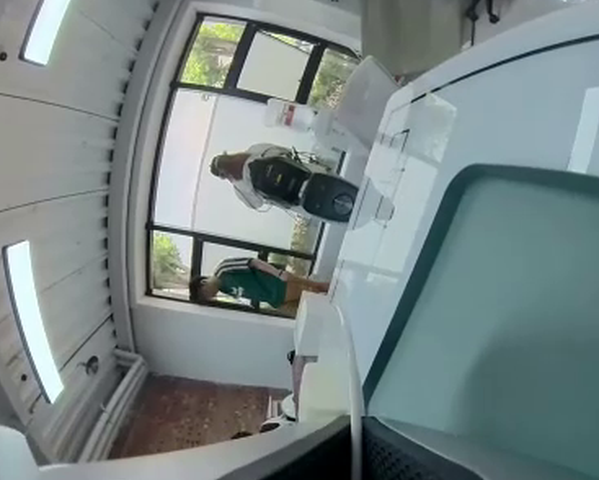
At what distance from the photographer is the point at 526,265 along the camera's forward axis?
0.404 feet

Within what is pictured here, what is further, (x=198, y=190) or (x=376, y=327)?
(x=198, y=190)

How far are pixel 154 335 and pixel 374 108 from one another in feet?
12.304

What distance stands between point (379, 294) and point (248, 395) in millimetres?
3797

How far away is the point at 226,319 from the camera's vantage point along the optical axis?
3.194 meters

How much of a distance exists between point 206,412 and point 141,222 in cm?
258.1

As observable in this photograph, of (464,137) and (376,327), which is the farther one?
(376,327)

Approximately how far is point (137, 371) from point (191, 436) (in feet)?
3.827

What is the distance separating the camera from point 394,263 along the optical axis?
327 millimetres

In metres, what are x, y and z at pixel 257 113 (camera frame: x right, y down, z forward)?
(-0.539, -1.512, 3.001)

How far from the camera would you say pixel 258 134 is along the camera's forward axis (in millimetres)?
3068

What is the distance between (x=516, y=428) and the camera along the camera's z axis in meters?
0.083

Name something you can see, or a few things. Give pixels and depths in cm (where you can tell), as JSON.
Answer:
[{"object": "placemat", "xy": [578, 332], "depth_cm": 7.2}, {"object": "plate", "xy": [354, 382]}]

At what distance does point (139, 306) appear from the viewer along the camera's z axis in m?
3.108

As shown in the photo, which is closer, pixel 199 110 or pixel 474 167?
pixel 474 167

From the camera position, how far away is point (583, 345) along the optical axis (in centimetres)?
6.7

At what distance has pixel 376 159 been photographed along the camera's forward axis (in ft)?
1.711

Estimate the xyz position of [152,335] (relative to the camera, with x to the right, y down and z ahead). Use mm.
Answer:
(-2124, 1216, 3208)
